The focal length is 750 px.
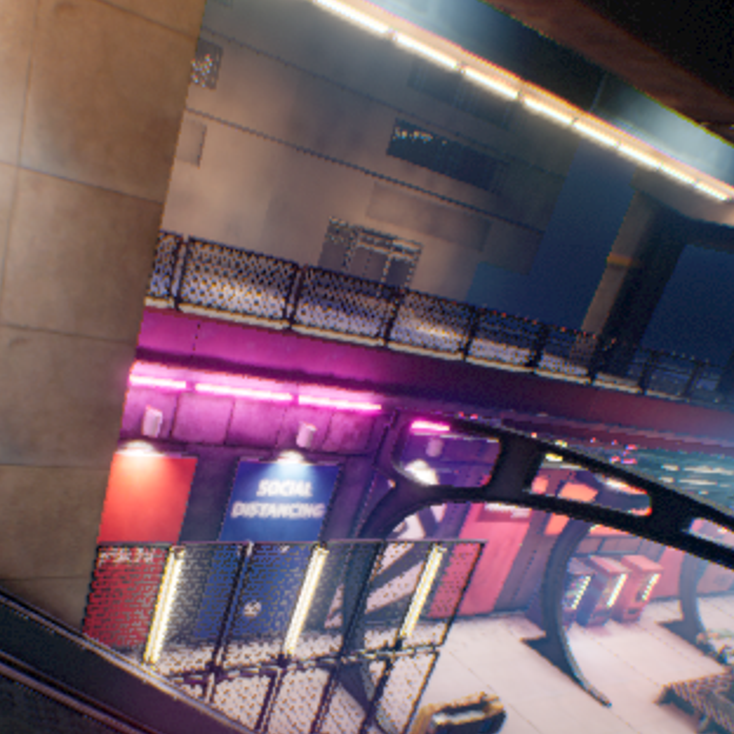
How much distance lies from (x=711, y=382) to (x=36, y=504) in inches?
2393

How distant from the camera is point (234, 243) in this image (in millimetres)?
36561

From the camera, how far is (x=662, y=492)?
1149cm

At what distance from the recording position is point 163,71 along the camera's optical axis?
307 inches

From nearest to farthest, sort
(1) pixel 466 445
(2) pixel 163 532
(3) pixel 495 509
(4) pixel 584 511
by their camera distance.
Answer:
(4) pixel 584 511, (2) pixel 163 532, (1) pixel 466 445, (3) pixel 495 509

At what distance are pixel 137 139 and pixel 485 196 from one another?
38871 mm

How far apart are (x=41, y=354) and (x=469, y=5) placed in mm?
16506

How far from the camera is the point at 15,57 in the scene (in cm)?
695

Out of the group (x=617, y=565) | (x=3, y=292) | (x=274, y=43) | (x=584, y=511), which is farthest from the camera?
(x=274, y=43)

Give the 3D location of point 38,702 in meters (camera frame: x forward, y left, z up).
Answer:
(6.08, 2.98, -3.03)

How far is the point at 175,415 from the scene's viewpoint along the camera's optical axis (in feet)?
44.9

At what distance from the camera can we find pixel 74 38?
721 centimetres

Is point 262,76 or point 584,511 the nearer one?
point 584,511

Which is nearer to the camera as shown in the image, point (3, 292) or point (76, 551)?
point (3, 292)

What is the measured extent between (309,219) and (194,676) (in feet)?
99.6

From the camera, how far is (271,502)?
612 inches

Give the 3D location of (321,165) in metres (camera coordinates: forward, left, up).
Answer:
(38.26, 2.47, 9.05)

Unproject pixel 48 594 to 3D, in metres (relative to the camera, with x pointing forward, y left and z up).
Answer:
(8.51, 3.93, -2.78)

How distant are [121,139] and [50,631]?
5.44 m

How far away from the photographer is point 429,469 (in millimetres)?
18182

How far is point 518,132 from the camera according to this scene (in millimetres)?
45372

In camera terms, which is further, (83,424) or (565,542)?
(565,542)

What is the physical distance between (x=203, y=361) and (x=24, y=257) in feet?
21.3
